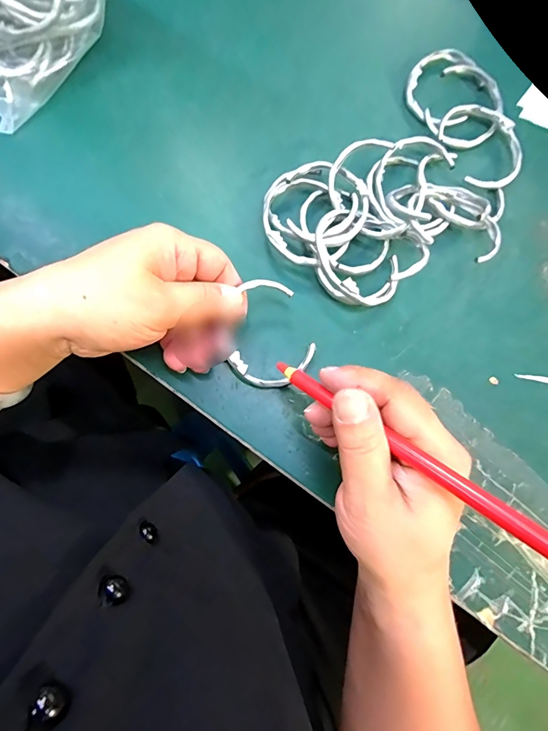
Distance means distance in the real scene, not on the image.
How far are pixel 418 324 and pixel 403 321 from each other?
0.41 inches

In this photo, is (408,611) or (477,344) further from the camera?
(477,344)

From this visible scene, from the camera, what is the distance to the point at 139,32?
30.6 cm

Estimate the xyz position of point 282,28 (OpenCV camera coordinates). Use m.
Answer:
(0.007, -0.273, 0.319)

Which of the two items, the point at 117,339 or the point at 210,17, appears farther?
the point at 210,17

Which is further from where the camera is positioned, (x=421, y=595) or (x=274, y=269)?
(x=274, y=269)

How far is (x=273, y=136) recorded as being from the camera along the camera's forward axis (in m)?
0.295

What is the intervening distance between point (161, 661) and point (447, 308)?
10.00 inches

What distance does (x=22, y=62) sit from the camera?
283mm

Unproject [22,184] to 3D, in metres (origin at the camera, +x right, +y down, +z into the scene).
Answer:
(-0.182, -0.131, 0.282)

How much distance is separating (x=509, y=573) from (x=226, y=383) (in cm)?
20.8

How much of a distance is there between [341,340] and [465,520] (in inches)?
5.33

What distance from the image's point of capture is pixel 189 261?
0.715 ft

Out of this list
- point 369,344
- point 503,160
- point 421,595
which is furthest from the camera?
point 503,160

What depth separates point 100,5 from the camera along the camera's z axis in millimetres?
281

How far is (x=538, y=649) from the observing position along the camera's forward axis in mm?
228

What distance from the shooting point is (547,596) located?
0.233m

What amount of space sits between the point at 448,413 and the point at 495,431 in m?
0.031

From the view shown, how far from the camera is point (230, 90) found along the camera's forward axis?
303 millimetres

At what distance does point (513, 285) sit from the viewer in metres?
0.277

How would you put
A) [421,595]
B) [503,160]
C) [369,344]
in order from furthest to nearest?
[503,160]
[369,344]
[421,595]

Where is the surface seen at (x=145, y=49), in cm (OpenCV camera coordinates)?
(-9.9, -24.3, 30.2)

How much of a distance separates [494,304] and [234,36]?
29.2 cm
